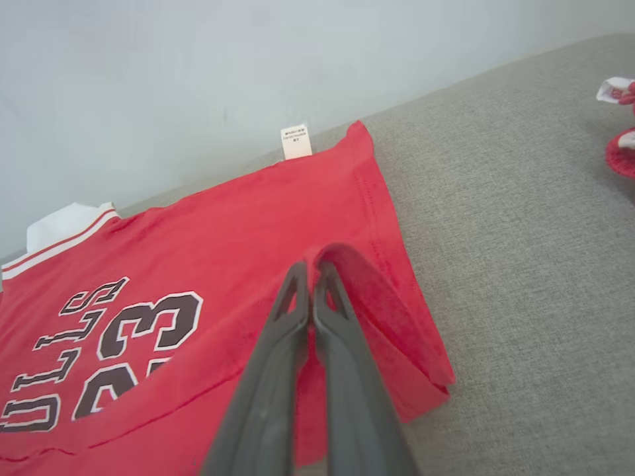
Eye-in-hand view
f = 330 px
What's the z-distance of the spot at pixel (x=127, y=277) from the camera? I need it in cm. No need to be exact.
27 cm
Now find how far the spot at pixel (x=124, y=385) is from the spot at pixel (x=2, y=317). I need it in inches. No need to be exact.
8 in
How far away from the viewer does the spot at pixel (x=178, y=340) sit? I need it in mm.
205 mm
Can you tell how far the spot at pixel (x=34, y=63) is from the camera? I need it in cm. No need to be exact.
43 cm
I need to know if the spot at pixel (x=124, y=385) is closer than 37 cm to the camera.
yes
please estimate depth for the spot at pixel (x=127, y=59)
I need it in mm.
432 mm
